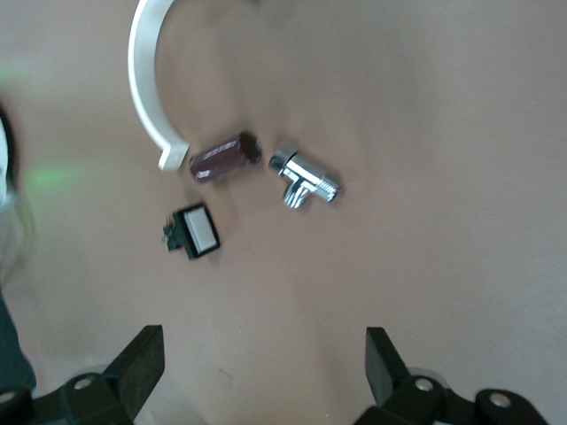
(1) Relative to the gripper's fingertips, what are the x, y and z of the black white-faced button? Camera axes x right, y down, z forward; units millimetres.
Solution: (-76, -48, 169)
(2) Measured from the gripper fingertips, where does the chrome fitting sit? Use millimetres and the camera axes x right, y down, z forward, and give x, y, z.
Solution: (26, -94, 106)
